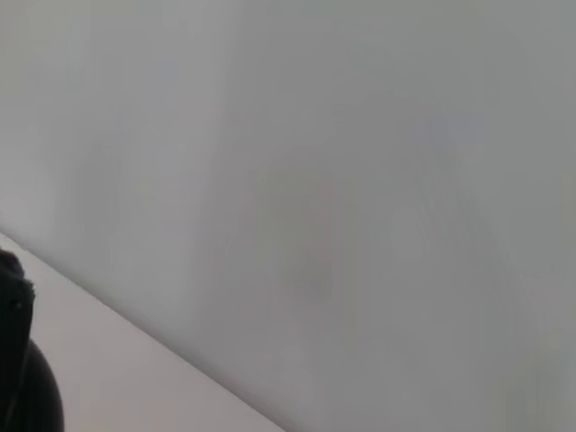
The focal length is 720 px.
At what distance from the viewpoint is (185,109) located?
1.587 ft

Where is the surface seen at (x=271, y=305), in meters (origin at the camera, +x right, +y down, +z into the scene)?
(-0.011, 0.058, 0.464)

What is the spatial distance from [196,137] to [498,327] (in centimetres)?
23.0

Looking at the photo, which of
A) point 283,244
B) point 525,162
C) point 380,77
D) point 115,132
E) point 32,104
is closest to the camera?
point 525,162

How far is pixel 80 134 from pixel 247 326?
8.39 inches

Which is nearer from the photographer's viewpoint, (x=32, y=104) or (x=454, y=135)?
(x=454, y=135)

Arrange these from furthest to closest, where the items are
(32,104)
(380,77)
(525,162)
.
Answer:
(32,104) → (380,77) → (525,162)

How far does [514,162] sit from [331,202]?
0.364ft

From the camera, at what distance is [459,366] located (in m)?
0.379

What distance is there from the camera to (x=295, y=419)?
46.7 centimetres

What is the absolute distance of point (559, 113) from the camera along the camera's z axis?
1.059 feet

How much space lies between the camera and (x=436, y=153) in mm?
366

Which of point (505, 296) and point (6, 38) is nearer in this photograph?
point (505, 296)

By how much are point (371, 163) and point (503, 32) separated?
9.5 centimetres

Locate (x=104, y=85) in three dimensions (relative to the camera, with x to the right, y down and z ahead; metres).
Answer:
(-0.136, -0.097, 0.538)

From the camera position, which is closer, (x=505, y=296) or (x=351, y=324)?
(x=505, y=296)

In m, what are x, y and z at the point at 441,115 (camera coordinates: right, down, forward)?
(0.075, -0.049, 0.360)

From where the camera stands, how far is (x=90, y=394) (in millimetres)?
470

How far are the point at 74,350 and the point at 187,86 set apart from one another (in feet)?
0.673

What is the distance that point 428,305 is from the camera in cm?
38.5

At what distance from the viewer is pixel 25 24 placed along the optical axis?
0.591 meters

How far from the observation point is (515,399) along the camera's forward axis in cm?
36.1

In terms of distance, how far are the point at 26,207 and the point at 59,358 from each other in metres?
0.198
